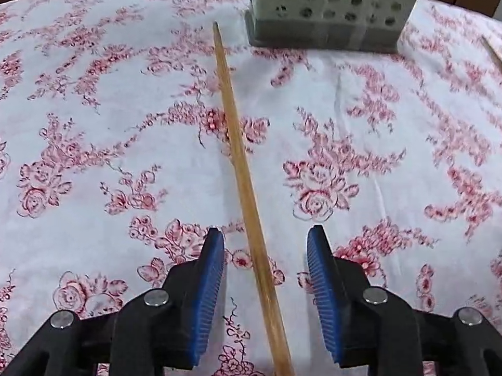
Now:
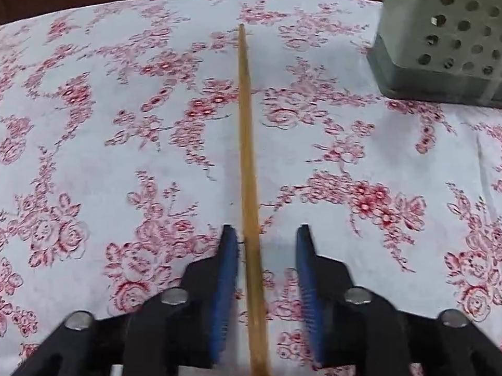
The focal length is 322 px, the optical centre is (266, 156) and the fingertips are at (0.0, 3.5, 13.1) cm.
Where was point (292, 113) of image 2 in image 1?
[167, 64]
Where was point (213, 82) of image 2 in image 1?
[111, 47]
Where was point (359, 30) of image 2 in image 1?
out of view
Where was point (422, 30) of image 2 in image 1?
out of view
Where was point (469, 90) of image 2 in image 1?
[334, 35]
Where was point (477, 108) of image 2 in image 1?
[348, 52]
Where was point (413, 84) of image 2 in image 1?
[278, 34]
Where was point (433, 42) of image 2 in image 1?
out of view
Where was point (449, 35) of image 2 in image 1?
out of view
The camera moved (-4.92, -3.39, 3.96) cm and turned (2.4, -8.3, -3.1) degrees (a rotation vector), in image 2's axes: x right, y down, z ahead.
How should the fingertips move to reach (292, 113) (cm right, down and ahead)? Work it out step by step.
In image 1: (167, 64)
Lens distortion: too large to triangulate
Estimated depth ≈ 17.9 cm
Right of the camera = (x − centre x) × depth ÷ focal length = (292 − 266) × 17.9 ÷ 322 = 1.4 cm
Down from the camera = (y − centre y) × depth ÷ focal length = (113 − 156) × 17.9 ÷ 322 = -2.4 cm
Offset = (right, down, depth) − fingertips = (1.4, -2.4, 17.9) − (0.0, 3.5, 13.1) = (1.4, -5.9, 4.8) cm
Between the fingers? no
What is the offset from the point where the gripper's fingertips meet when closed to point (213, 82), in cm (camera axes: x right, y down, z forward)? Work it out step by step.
In image 1: (111, 47)
Lens distortion: too large to triangulate
Estimated depth ≈ 19.4 cm
Right of the camera = (x − centre x) × depth ÷ focal length = (213 − 266) × 19.4 ÷ 322 = -3.2 cm
Down from the camera = (y − centre y) × depth ÷ focal length = (82 − 156) × 19.4 ÷ 322 = -4.5 cm
Offset = (right, down, depth) − fingertips = (-3.2, -4.5, 19.4) − (0.0, 3.5, 13.1) = (-3.2, -8.0, 6.3) cm
Between the fingers? no
